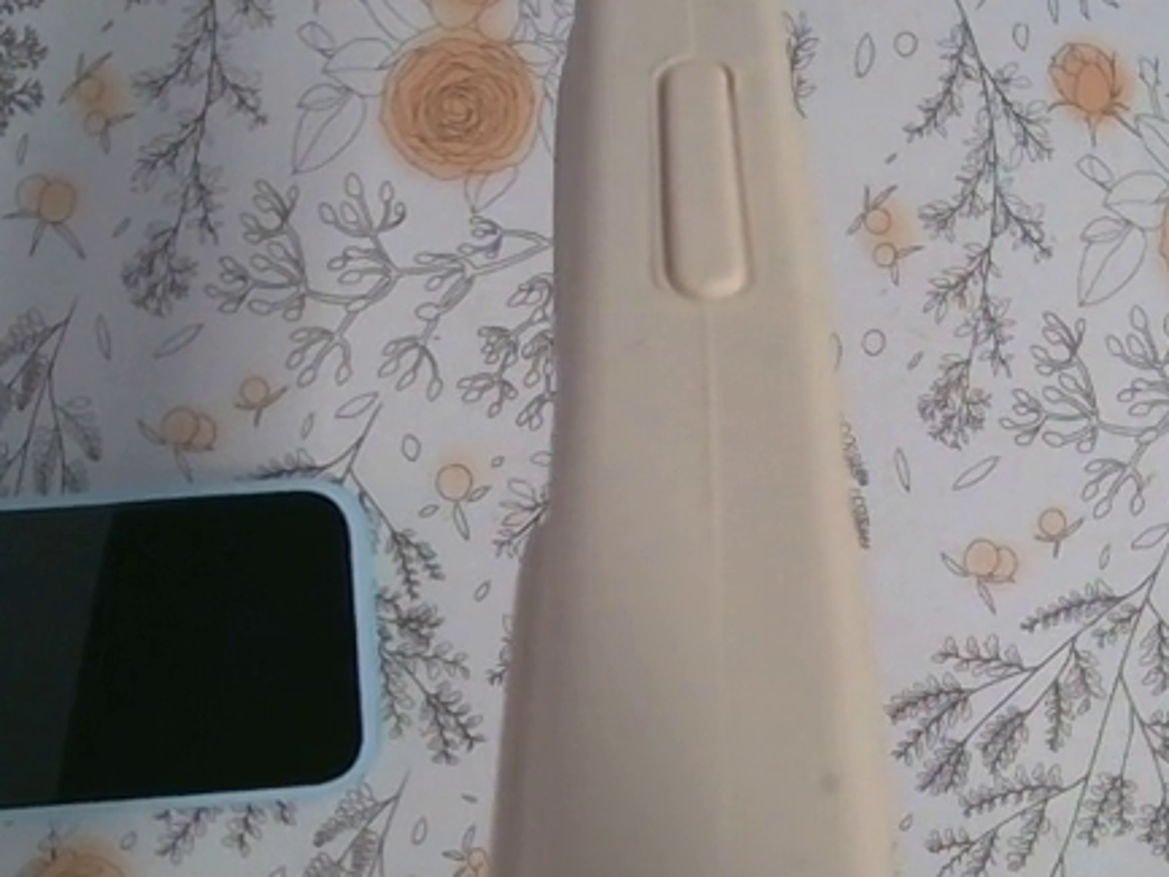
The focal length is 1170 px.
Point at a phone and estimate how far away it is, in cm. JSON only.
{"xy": [47, 654], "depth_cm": 27.5}
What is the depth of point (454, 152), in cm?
29.7
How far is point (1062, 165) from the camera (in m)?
0.302
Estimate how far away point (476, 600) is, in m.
0.290
